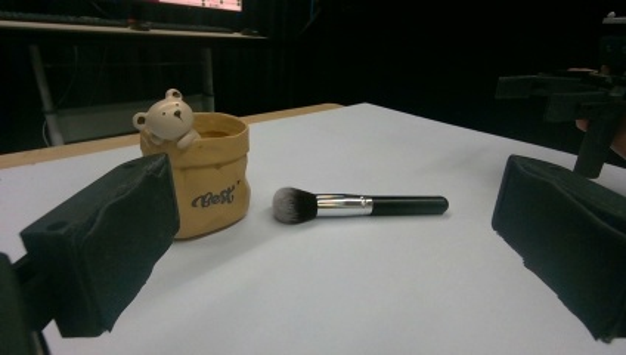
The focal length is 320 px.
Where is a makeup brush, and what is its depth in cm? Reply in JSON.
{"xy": [298, 204], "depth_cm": 26.7}
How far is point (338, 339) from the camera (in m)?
0.17
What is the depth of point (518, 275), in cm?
23.3
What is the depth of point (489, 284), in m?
0.22
